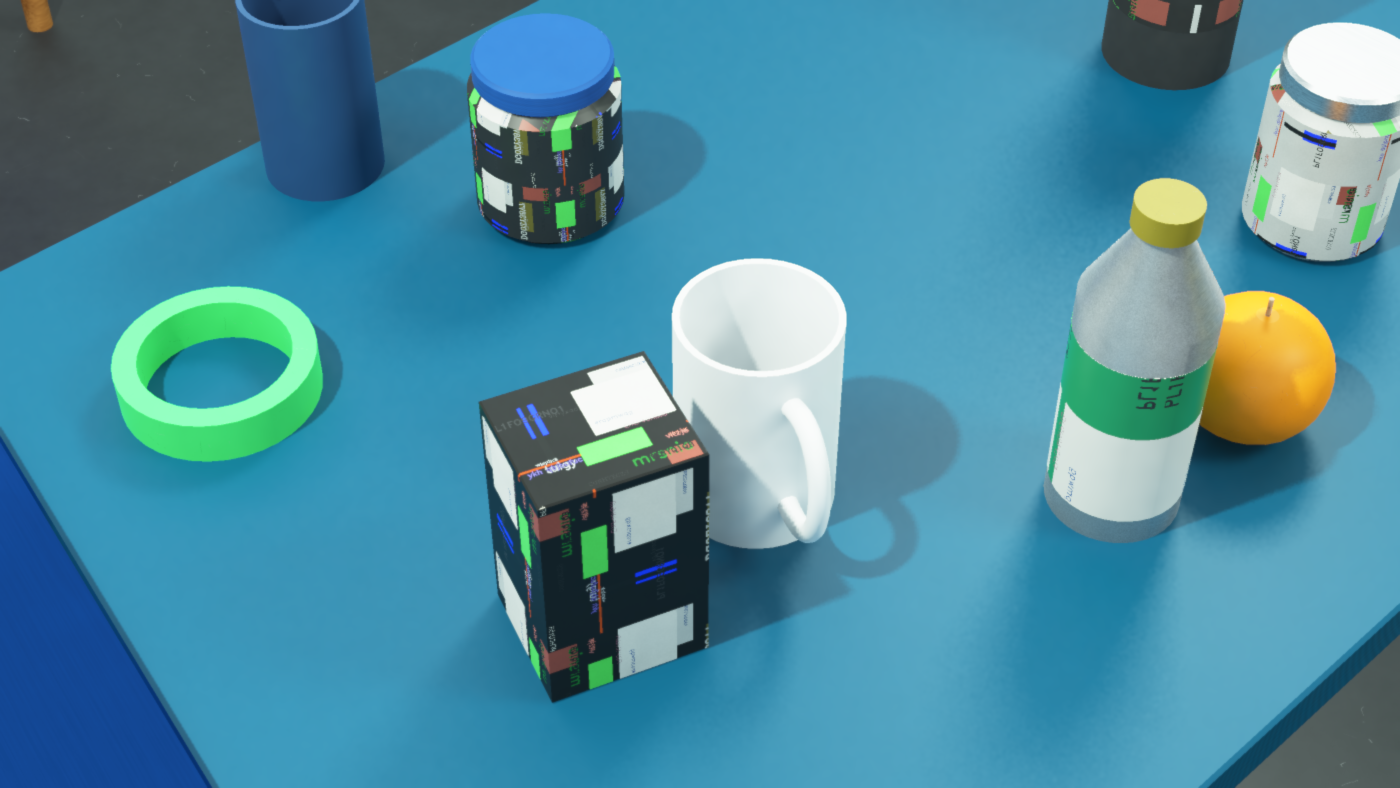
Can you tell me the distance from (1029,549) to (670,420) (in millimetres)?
211

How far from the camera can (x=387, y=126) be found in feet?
3.98

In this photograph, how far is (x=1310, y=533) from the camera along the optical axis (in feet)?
3.26

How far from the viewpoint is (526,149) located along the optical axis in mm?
1089

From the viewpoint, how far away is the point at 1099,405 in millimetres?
936

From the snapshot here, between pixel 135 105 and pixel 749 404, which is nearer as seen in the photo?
pixel 749 404

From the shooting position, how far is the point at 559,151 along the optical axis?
109.0cm

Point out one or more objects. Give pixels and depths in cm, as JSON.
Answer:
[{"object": "jar", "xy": [546, 128], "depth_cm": 108.0}]

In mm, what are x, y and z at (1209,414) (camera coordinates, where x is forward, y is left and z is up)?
(1007, -241, -10)

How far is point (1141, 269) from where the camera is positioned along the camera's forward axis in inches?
35.27

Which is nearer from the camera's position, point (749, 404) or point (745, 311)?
point (749, 404)

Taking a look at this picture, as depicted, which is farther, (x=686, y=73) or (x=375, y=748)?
(x=686, y=73)

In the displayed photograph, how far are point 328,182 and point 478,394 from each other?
6.98 inches

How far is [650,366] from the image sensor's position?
0.89 m

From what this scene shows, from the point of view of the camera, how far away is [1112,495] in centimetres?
96.8

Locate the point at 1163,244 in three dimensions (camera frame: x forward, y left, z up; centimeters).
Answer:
(88.5, -19.2, 6.2)

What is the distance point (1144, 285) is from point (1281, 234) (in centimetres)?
25.8

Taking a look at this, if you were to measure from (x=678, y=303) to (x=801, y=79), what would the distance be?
0.34 meters
